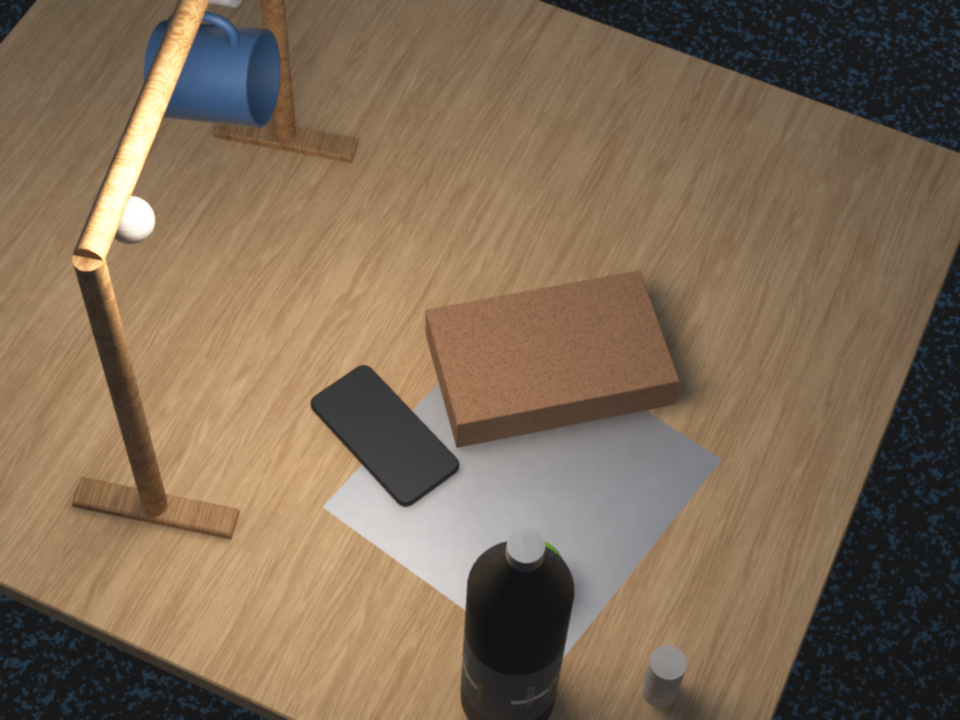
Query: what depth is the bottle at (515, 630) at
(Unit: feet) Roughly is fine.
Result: approximately 5 ft
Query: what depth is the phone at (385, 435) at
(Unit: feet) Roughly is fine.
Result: approximately 6 ft
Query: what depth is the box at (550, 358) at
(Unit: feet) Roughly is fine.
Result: approximately 6 ft
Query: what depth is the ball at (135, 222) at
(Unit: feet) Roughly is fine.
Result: approximately 5 ft
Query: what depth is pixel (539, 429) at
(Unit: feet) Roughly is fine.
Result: approximately 6 ft
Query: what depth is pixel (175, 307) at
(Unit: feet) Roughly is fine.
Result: approximately 6 ft
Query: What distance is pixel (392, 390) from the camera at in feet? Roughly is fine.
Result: approximately 6 ft
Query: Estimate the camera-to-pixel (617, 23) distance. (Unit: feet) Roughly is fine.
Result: approximately 10 ft
